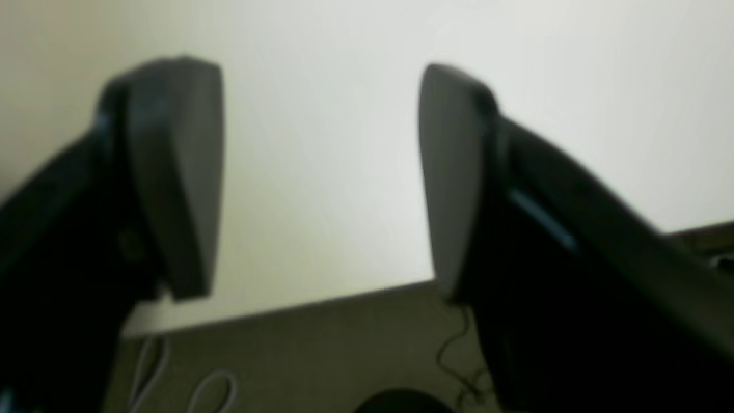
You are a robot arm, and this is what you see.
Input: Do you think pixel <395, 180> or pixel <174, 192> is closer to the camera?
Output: Pixel <174, 192>
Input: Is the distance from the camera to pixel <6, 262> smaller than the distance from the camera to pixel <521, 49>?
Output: Yes
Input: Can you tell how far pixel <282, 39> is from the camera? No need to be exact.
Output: About 8 in
